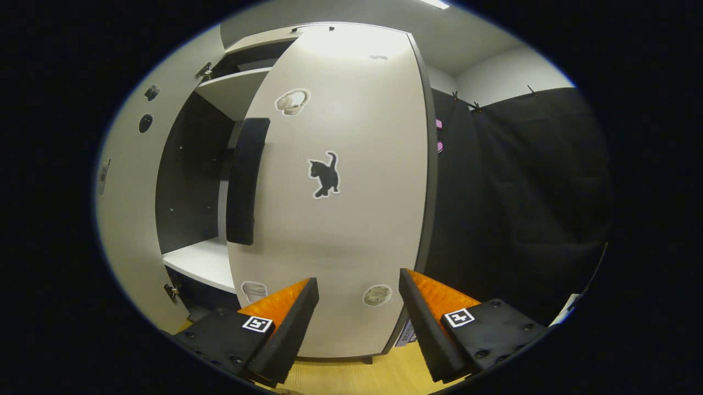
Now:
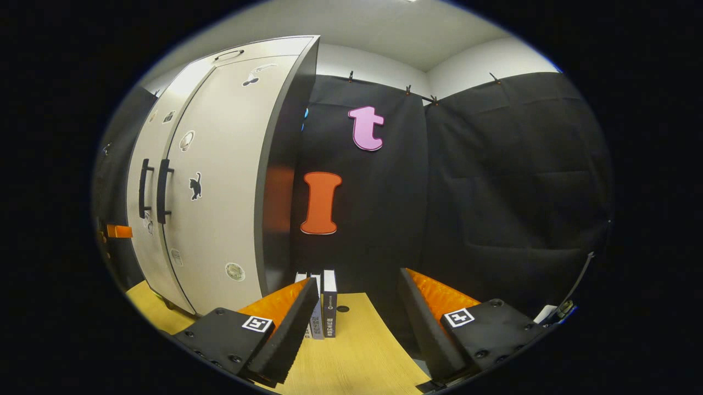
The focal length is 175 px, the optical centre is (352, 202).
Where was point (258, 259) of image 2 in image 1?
hidden
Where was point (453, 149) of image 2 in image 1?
[500, 155]
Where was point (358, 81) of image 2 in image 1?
hidden
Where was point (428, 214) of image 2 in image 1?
[480, 215]
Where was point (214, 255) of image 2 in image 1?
[350, 281]
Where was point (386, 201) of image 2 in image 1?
[447, 202]
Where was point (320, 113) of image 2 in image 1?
hidden
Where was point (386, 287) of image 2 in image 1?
hidden
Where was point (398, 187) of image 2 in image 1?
[457, 189]
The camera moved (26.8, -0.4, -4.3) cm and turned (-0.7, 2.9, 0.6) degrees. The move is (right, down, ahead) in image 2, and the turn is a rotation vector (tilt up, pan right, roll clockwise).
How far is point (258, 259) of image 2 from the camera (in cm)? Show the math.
Match in image 1: hidden, so can't triangulate
Estimated depth ~ 29.2 cm
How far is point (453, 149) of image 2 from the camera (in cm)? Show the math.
Match in image 1: (500, 155)
Lens distortion: too large to triangulate
Estimated depth ~ 76.5 cm
